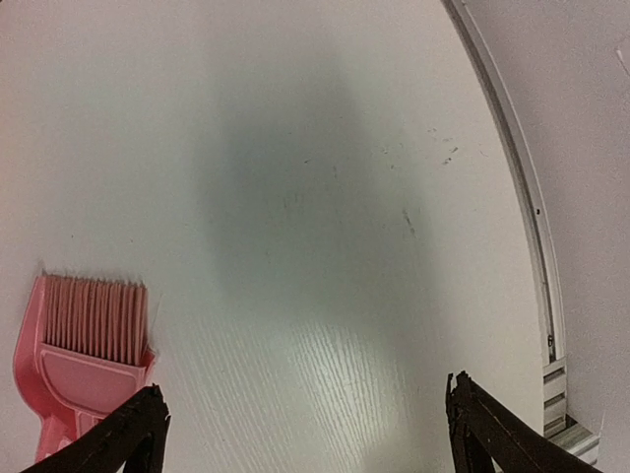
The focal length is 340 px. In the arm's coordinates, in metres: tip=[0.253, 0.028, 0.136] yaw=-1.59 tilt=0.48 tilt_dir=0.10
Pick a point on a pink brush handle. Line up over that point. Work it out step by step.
Pink brush handle: at (53, 439)
Going straight down, the gripper lands at: (318, 315)
Error right in the picture ≈ -0.248 m
Error up in the picture ≈ -0.131 m
Picture right, in the arm's axes = (cos(yaw), sin(yaw)) = (cos(-1.59), sin(-1.59)) = (-0.019, -1.000)
Picture up, in the arm's axes = (-sin(yaw), cos(yaw)) = (1.000, -0.019)
Move = error right × picture right + error up × picture up = -0.248 × (-0.019, -1.000) + (-0.131) × (1.000, -0.019) = (-0.126, 0.250) m
New position = tip + move = (0.253, 0.028) + (-0.126, 0.250) = (0.127, 0.278) m
Length of the move = √((-0.126)² + 0.250²) = 0.280 m
Already lined up (within 0.02 m)? 0.280 ≥ 0.02, so no
